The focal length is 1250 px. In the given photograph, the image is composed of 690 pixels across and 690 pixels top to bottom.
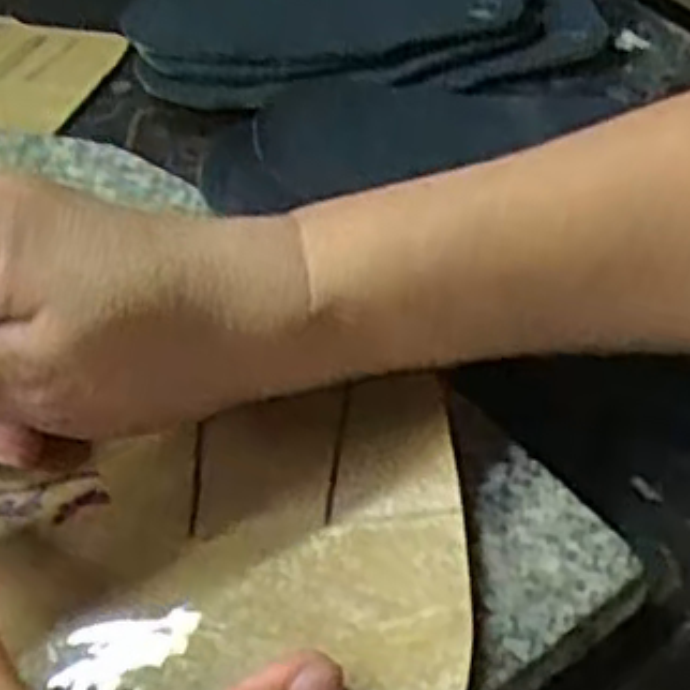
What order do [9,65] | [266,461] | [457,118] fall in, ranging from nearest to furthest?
[266,461] < [457,118] < [9,65]

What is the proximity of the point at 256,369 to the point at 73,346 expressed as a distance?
41 mm

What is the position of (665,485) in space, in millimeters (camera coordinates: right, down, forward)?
(83, 36, 326)

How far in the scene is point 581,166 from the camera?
302 millimetres

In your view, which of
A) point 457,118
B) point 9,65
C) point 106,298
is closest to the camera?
point 106,298

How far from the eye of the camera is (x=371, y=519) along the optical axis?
0.299m

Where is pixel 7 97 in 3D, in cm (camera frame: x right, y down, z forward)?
(-12.4, -9.1, 46.2)

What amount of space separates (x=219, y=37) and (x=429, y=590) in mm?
244

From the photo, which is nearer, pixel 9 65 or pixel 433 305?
pixel 433 305

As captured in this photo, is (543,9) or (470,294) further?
(543,9)

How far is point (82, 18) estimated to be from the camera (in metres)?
0.498

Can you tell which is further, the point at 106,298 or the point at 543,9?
the point at 543,9

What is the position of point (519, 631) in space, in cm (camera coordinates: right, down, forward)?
(3.9, 6.3, 28.4)

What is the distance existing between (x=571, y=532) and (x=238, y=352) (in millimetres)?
90

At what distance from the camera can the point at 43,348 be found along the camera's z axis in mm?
270

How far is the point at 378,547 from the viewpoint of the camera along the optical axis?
0.964ft

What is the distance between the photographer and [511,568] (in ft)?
0.967

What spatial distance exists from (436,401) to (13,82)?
0.785 feet

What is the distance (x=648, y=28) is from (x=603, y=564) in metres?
0.246

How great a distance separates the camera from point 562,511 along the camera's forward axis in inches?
11.94

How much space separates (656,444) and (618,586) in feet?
0.181

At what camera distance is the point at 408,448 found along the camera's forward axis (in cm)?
31.0

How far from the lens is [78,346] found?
271 millimetres
